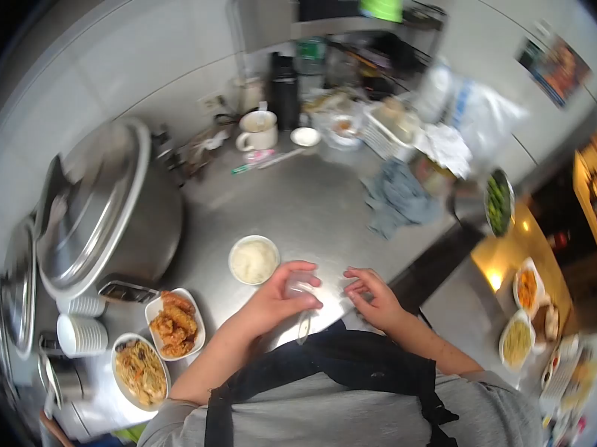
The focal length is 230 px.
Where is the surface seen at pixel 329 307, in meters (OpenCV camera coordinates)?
(0.065, 0.181, 0.466)

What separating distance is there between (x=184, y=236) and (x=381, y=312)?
489mm

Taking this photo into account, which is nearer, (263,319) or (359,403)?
(359,403)

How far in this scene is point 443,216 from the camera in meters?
0.541

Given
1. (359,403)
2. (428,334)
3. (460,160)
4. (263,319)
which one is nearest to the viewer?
(359,403)

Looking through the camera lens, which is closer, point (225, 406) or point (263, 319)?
point (225, 406)

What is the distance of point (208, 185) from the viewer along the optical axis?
1.999 feet

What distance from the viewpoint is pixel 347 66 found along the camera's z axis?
0.700 m

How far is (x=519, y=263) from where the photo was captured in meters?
0.481

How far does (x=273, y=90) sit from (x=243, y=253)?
433mm

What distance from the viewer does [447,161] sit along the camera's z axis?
1.450 ft

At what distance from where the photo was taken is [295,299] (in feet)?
0.955

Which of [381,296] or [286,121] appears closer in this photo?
[381,296]

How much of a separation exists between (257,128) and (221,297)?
461 mm

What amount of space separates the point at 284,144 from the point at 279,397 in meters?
0.608

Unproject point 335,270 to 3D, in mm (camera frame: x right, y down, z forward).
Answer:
(84, 106, 508)

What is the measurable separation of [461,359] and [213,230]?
24.16 inches

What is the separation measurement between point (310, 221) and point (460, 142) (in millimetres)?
442

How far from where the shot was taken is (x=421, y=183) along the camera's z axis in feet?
1.804

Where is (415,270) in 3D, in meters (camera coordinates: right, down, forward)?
(0.626, 0.251, 1.099)

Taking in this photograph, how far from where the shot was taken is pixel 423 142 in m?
0.473

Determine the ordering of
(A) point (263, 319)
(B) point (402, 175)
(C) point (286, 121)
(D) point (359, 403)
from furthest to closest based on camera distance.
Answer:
(C) point (286, 121) → (B) point (402, 175) → (A) point (263, 319) → (D) point (359, 403)

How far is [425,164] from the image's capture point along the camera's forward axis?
0.519m
